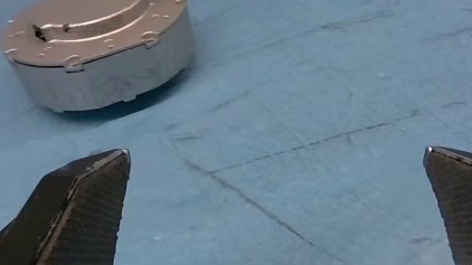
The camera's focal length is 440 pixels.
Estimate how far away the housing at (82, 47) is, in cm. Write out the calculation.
Physical size ≈ 8.8 cm
Endpoints: (11, 65), (190, 20)
Size in the image = √((190 - 11)² + (65 - 20)²) = 185 px
Distance from the camera = focal length × physical size / size in the image = 440 × 8.8 / 185 = 20.9 cm
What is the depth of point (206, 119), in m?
0.209
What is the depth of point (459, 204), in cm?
9.2
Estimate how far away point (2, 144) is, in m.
0.214
